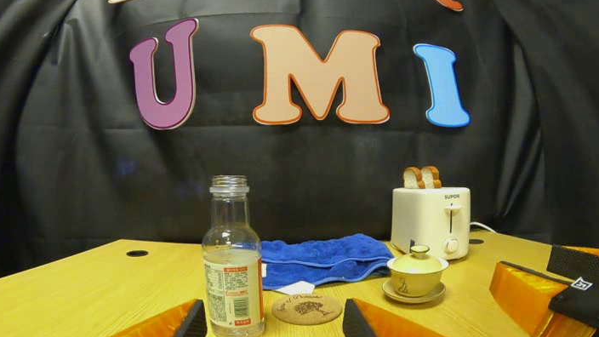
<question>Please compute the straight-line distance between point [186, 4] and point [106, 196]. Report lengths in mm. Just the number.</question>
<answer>718</answer>
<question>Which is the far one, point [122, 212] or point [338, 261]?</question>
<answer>point [122, 212]</answer>
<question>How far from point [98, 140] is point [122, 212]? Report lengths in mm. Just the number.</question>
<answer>251</answer>
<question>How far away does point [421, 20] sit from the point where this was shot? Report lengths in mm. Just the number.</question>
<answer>703</answer>
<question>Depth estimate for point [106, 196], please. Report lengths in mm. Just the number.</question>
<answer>623</answer>
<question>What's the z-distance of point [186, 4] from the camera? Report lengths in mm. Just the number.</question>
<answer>669</answer>
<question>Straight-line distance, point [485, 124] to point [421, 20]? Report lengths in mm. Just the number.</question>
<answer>423</answer>
